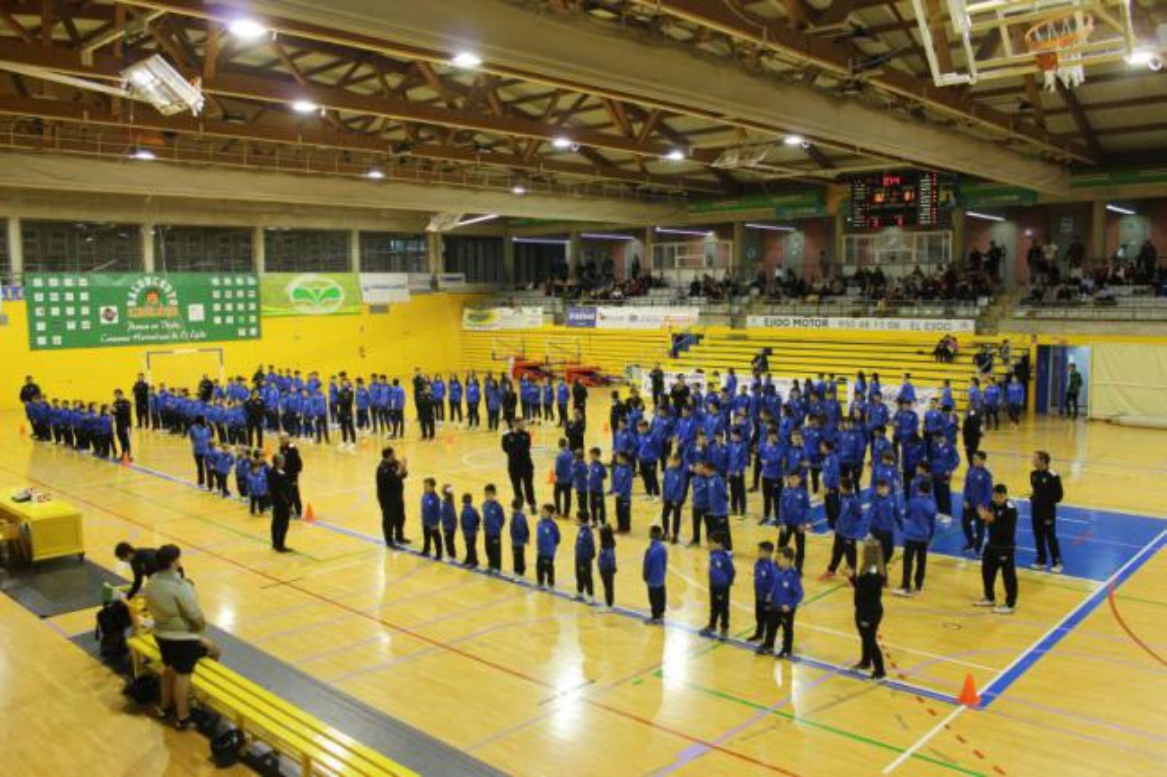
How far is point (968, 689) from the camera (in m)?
8.031
